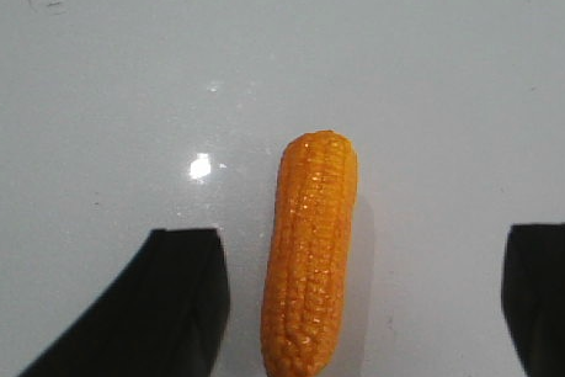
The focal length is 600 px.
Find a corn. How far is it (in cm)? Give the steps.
Location: (318, 175)
Edge pixels: (269, 260), (344, 268)
Apparent span = sqrt((344 - 269)**2 + (268 - 260)**2) = 75 px
True span ~ 3.8 cm
Distance = focal length * true span / apparent span = 600 * 3.8 / 75 = 30.4 cm
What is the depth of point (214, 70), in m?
0.418
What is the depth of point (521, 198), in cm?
36.4
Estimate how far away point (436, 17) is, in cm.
45.2
